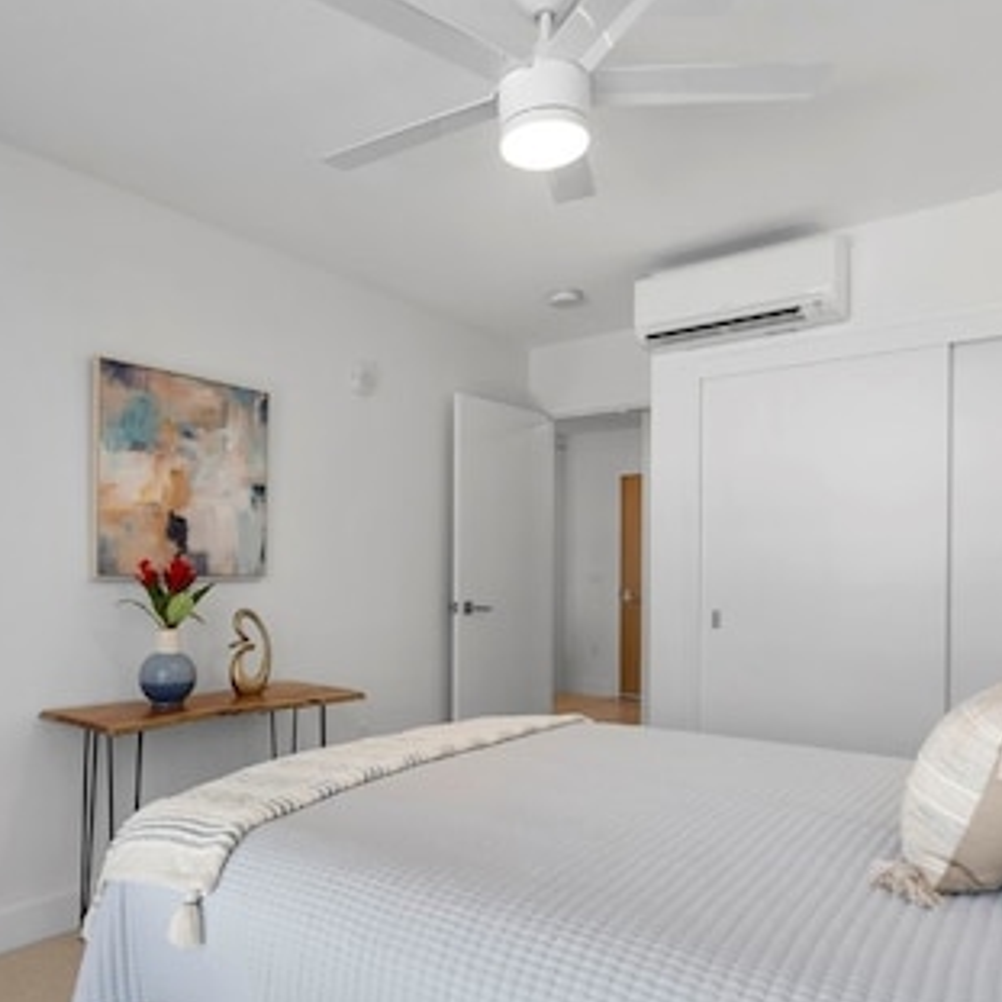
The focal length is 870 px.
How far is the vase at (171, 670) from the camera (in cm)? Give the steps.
Edge pixels: (165, 628), (165, 712)
True size ~ 26.0 cm
Size in the image = 712 - 628 = 84 px
Depth = focal length * true size / size in the image = 870 * 26.0 / 84 = 269.3 cm
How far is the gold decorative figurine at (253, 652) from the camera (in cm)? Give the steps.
Edge pixels: (249, 608), (249, 697)
True size ~ 32.5 cm
Size in the image = 697 - 608 = 89 px
Depth = focal length * true size / size in the image = 870 * 32.5 / 89 = 317.7 cm
